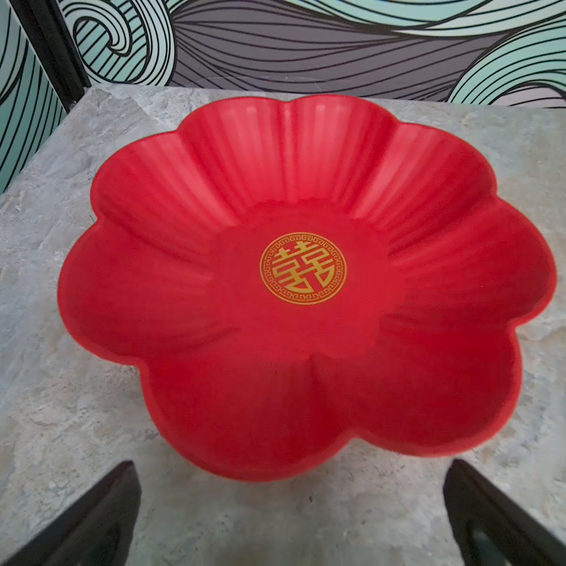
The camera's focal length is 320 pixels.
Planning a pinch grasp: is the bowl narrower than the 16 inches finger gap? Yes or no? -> yes
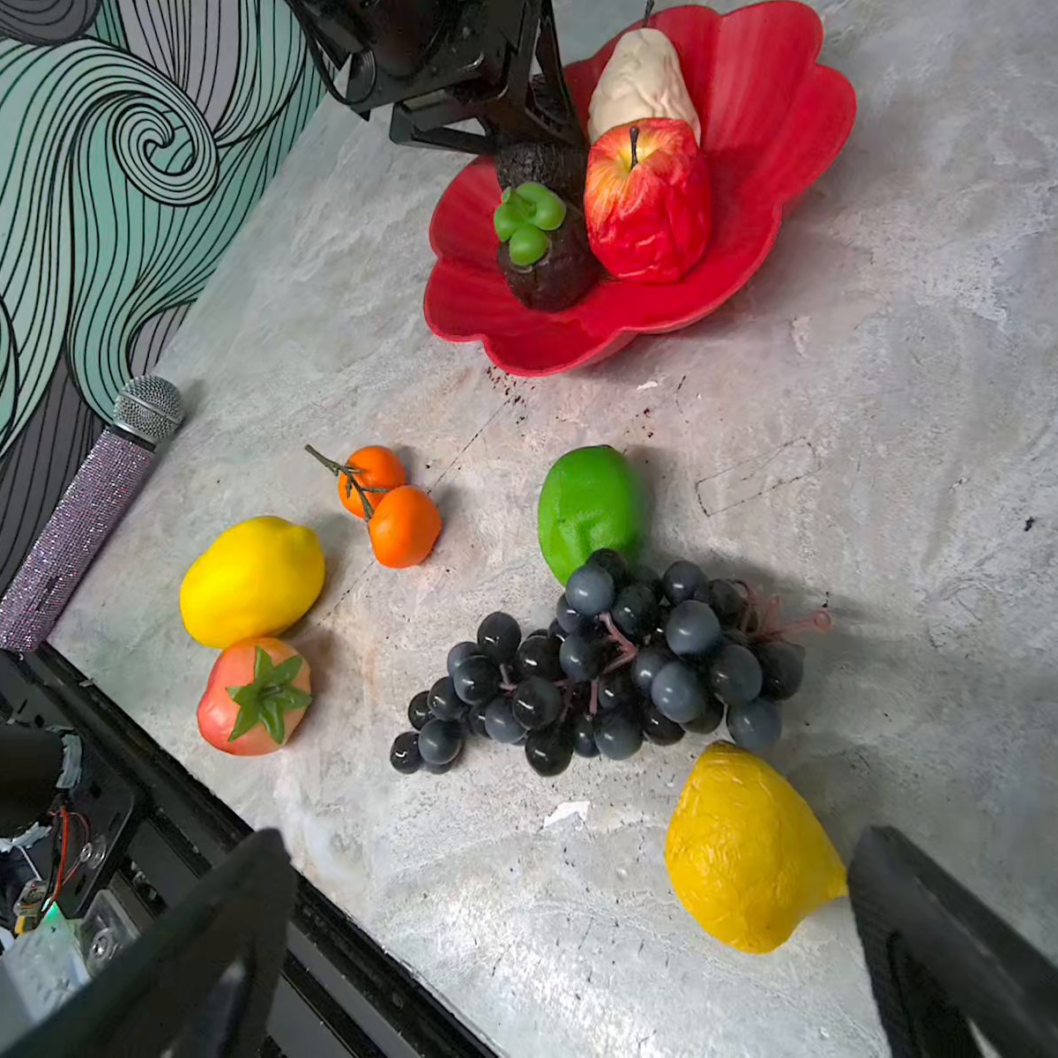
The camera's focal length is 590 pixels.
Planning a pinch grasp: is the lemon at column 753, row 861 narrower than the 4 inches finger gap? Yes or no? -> yes
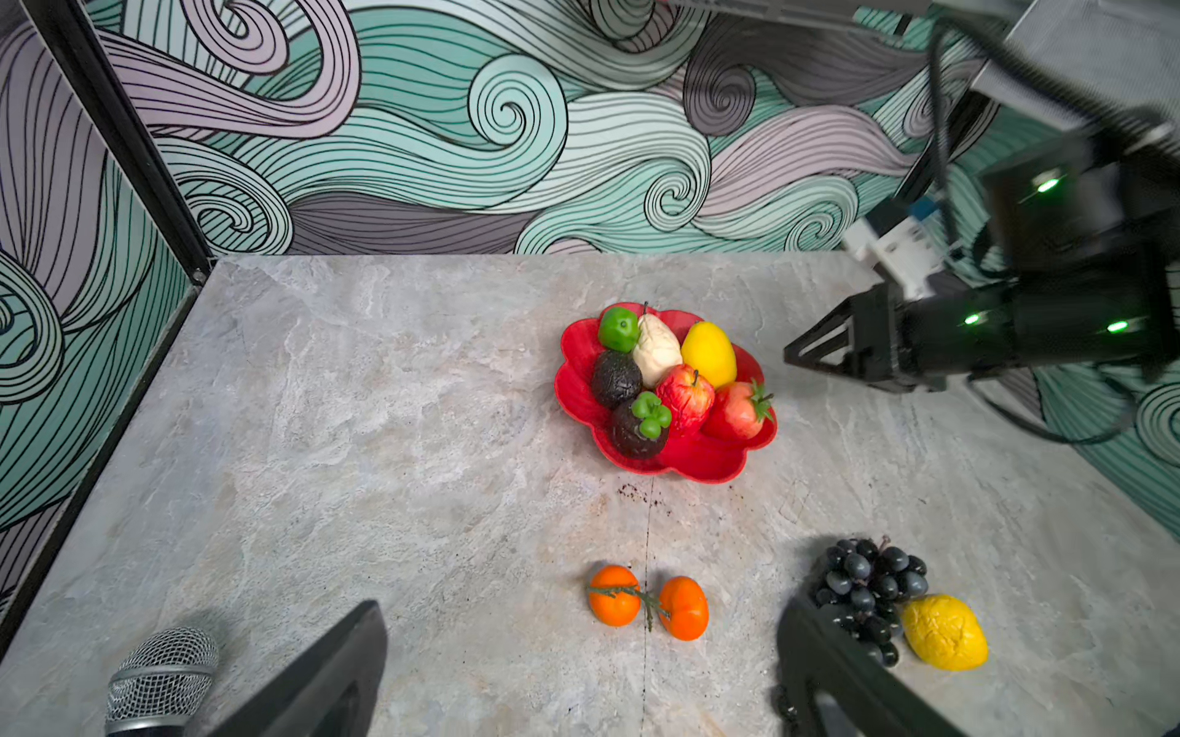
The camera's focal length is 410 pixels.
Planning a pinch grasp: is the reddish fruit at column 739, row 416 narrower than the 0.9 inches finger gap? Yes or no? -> no
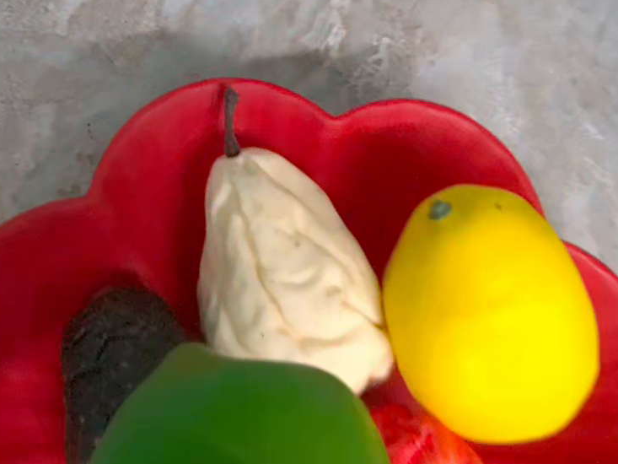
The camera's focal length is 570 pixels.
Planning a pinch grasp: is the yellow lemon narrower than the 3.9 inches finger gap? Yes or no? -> yes
